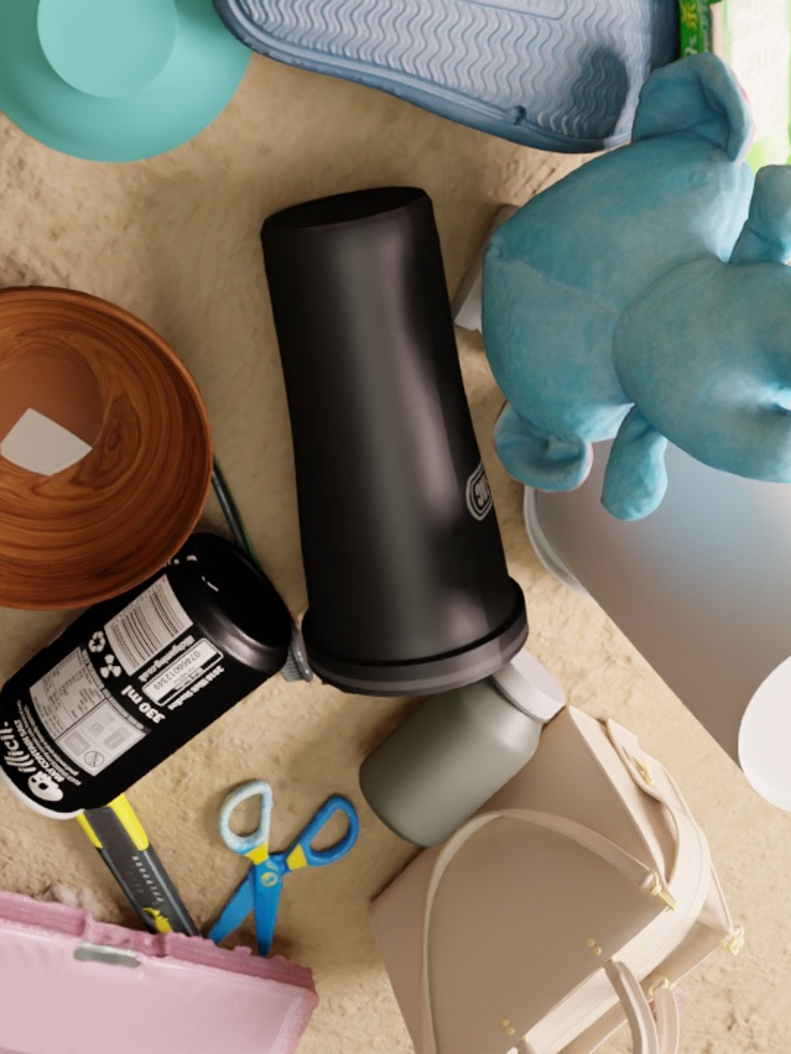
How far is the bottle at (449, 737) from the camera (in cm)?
69.7
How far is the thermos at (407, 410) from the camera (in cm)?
60.0
